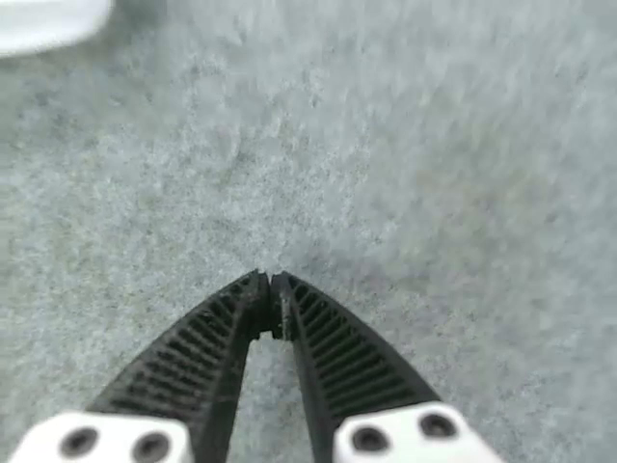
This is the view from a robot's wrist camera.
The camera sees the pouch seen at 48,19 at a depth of 14 centimeters.
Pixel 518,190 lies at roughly 17 centimeters from the camera.
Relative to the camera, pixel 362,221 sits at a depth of 15 centimeters.
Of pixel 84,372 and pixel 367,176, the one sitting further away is pixel 367,176.
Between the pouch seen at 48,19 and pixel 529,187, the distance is 18 centimeters.
